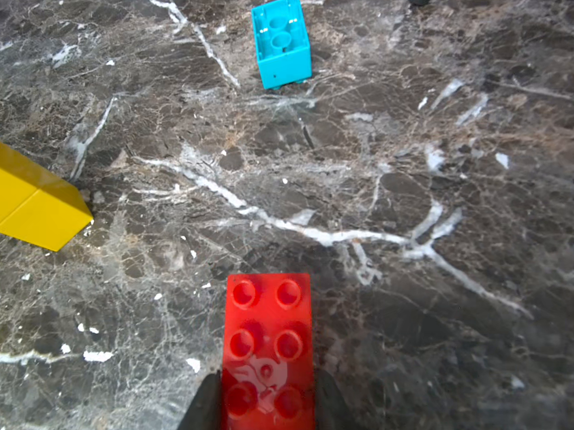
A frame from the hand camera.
With respect to the blue brick at (279, 17), does the red lego brick at (268, 405) appear down or up in the frame?
A: down
B: up
A
Is the blue brick at (279, 17) too wide to fit in a gripper that opens to 7 centimeters?
A: Yes
B: No
B
depth relative to the camera, the red lego brick at (268, 405) vs the blue brick at (279, 17): farther or closer?
A: closer
B: farther
A
